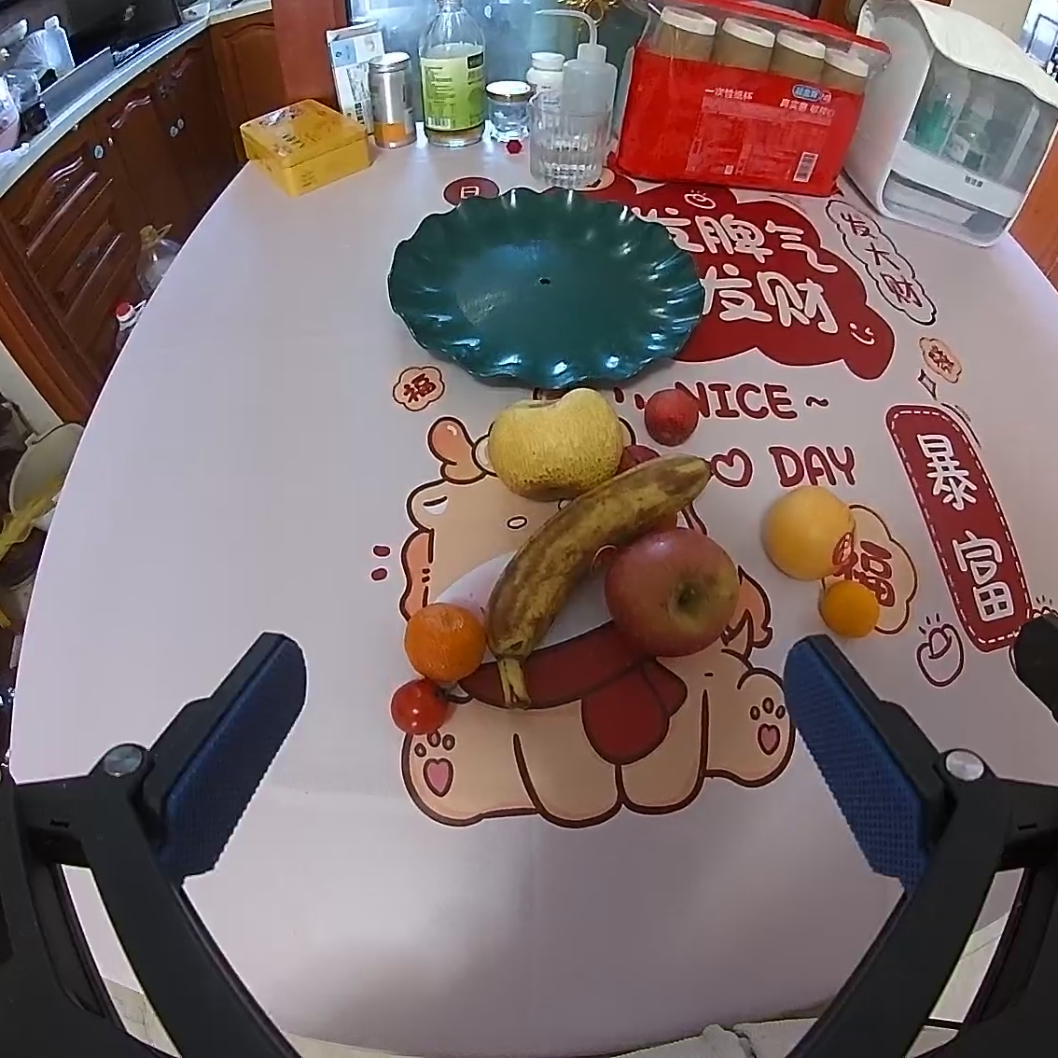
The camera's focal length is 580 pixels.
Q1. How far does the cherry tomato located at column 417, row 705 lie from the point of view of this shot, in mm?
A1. around 254 mm

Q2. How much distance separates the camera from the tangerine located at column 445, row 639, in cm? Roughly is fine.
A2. around 26 cm

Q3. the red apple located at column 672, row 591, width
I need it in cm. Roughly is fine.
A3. around 7 cm

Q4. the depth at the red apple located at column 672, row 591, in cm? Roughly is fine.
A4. around 26 cm

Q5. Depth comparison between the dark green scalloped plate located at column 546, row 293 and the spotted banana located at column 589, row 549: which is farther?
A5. the dark green scalloped plate

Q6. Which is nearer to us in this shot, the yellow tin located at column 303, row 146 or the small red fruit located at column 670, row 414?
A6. the small red fruit

